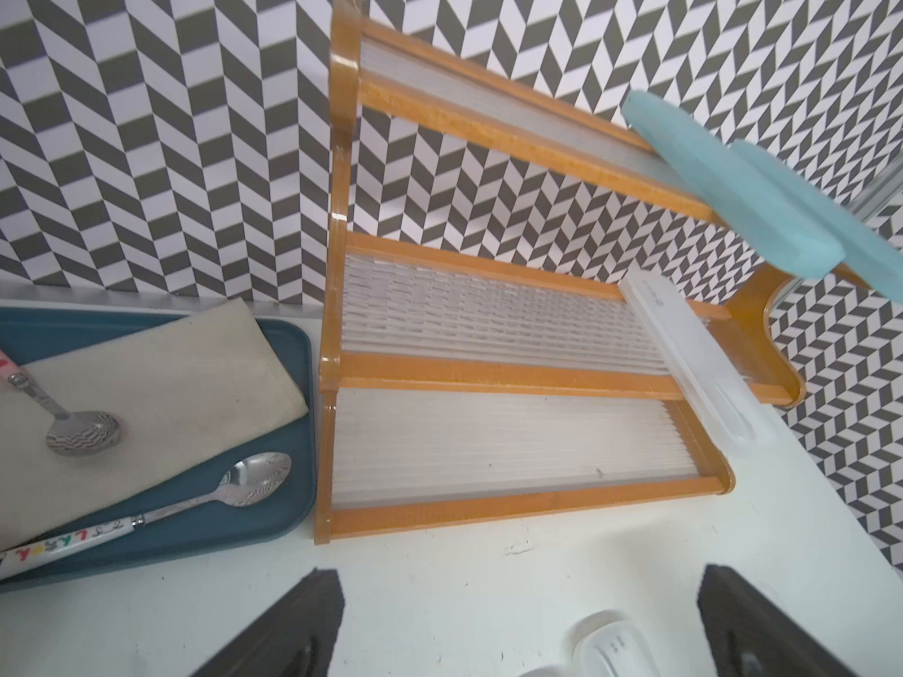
(1) Relative to the hand, does the beige cloth seen at (132, 381) fall on the left or right?
a) left
b) right
Solution: a
(2) Along the tool's pointing axis, how far past the tip is the beige cloth seen at (132, 381)?
a) 21 cm
b) 41 cm
Solution: a
